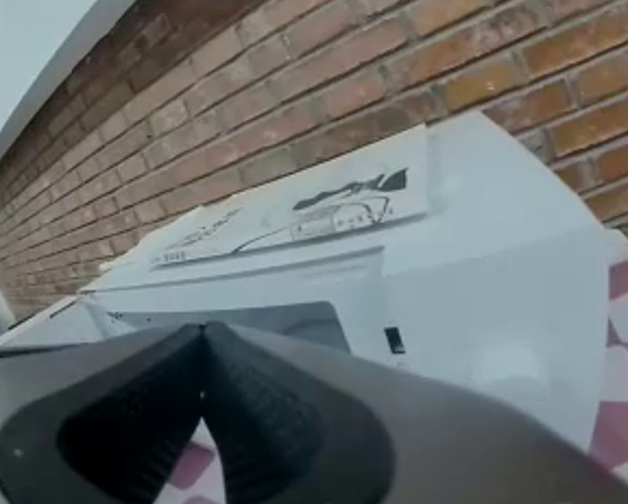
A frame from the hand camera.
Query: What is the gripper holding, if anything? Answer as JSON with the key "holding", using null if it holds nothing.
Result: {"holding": null}
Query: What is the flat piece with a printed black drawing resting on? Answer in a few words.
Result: On the big boxy object
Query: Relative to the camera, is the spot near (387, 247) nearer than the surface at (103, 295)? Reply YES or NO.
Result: YES
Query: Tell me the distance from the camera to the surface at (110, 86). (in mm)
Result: 595
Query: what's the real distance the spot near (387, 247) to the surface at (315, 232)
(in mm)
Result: 47
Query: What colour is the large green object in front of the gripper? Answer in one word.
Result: White
